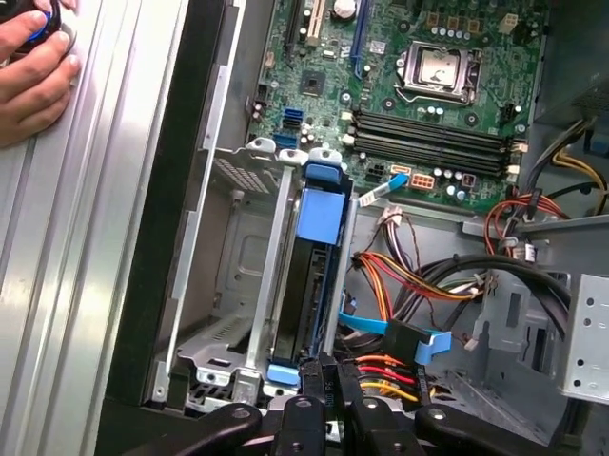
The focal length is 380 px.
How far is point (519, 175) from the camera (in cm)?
33.6
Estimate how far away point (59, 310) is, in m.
0.360
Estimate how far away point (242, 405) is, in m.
0.111
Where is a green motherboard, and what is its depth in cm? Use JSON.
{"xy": [439, 70], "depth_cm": 33.9}
